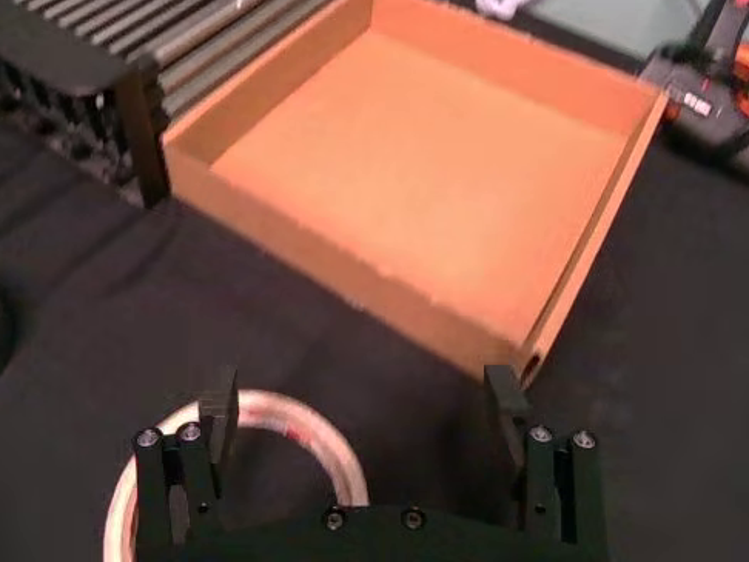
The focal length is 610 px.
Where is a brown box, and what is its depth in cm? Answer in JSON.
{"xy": [436, 162], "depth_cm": 34.8}
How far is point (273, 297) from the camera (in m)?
0.285
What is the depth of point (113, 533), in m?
0.211
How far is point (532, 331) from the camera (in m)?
0.277
